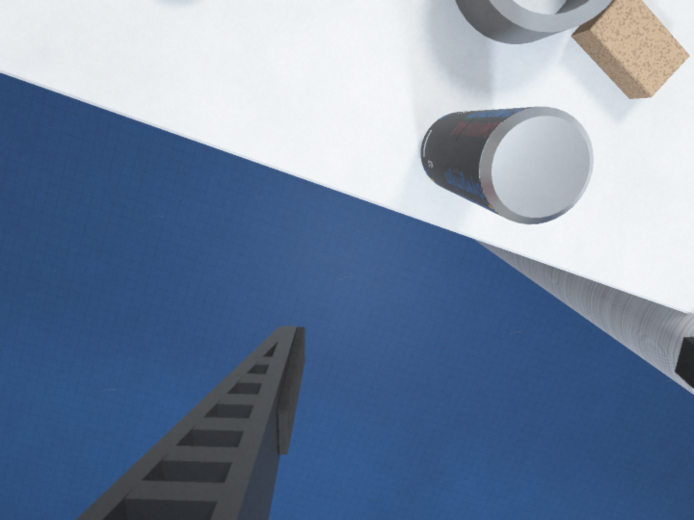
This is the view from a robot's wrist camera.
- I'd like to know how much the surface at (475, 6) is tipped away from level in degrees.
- 90 deg
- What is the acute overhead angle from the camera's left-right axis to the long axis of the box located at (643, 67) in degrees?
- 40 deg
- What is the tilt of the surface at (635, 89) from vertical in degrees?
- 1 deg
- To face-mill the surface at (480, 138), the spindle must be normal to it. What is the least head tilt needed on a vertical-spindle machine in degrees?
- 90 deg
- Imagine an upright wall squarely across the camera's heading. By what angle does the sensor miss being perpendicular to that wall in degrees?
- 16 deg
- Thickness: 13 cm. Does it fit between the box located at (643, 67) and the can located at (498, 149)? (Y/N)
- N
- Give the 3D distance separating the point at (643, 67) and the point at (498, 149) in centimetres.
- 18 cm
